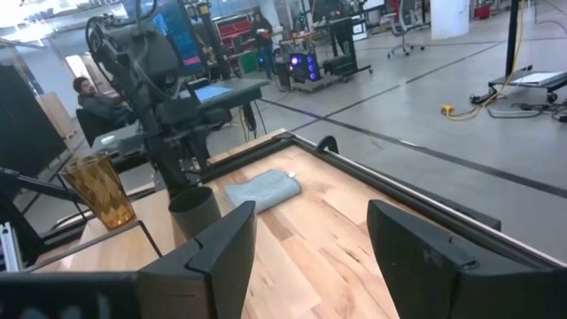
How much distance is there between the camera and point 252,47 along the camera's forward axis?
17.641 ft

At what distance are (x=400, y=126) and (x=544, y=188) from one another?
1358 millimetres

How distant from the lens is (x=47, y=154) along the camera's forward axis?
4017 millimetres

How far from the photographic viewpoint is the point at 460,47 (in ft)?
15.461

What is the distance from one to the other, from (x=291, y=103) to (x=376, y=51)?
2.268 m

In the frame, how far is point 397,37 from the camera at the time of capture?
18.552 feet

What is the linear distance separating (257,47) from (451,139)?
13.169 feet

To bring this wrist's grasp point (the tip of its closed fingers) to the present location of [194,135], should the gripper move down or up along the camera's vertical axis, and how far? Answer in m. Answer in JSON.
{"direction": "up", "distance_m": 0.064}

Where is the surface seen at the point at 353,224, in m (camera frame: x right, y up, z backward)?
(0.123, -0.114, -0.516)

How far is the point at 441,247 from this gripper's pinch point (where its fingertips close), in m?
0.050

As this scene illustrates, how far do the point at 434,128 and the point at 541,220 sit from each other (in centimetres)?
134.3

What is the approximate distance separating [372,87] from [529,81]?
185.3 centimetres

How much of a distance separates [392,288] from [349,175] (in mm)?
593

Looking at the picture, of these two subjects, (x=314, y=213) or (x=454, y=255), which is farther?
(x=314, y=213)

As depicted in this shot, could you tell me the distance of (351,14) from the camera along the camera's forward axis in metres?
4.638

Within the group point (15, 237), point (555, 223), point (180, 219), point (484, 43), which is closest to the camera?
point (180, 219)

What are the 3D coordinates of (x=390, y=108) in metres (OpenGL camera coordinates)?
(1.231, 0.608, -3.338)

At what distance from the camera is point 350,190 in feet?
2.012

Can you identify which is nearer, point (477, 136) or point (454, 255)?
point (454, 255)

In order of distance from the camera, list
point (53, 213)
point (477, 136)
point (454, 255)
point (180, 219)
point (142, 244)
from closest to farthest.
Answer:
point (454, 255) → point (180, 219) → point (142, 244) → point (477, 136) → point (53, 213)

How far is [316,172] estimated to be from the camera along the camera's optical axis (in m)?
0.717

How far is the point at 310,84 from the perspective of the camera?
4704 millimetres

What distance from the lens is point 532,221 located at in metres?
1.470

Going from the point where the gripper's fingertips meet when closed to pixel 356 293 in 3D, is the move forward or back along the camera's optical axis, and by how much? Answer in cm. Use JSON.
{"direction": "forward", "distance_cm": 28.4}

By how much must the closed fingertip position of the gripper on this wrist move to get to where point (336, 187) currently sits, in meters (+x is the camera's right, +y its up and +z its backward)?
(0.104, -0.040, -0.529)

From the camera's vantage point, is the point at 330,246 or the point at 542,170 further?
the point at 542,170

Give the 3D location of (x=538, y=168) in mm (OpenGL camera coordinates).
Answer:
(1620, -51, -1817)
